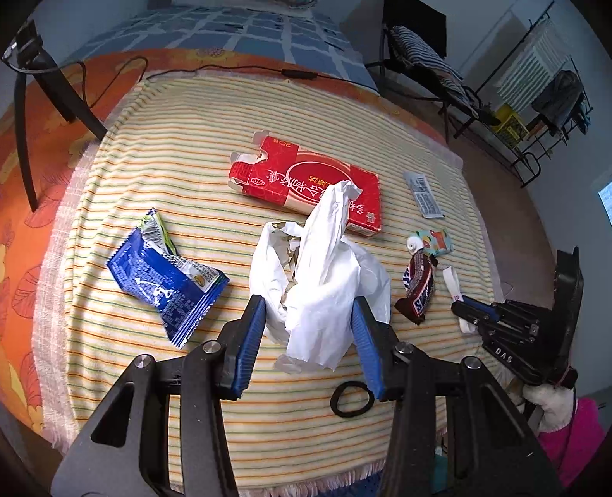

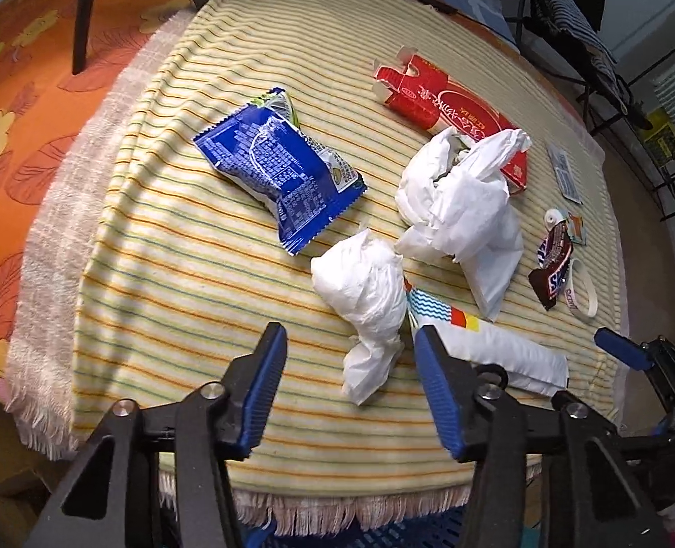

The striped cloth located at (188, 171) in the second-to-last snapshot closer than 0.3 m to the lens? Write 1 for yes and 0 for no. 1
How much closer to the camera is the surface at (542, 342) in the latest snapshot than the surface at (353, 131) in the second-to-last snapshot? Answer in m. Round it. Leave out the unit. 0.09
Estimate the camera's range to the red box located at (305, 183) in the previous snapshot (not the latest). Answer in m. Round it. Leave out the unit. 0.21
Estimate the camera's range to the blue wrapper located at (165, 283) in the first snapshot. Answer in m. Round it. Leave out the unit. 0.14
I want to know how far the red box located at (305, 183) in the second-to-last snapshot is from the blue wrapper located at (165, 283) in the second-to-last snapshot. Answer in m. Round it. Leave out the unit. 0.14
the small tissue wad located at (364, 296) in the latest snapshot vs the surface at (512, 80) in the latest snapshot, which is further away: surface at (512, 80) in the latest snapshot
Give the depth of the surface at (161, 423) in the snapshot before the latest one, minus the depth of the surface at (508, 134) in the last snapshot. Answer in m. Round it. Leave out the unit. -0.11
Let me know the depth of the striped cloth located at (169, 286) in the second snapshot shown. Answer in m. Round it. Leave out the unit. 0.14
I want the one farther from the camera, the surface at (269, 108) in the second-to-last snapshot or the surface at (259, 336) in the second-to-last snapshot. surface at (269, 108) in the second-to-last snapshot
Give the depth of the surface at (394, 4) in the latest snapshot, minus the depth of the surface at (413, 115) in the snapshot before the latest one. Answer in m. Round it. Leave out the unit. -0.24
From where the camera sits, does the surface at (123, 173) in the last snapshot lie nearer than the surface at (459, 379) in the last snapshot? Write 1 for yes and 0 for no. 0
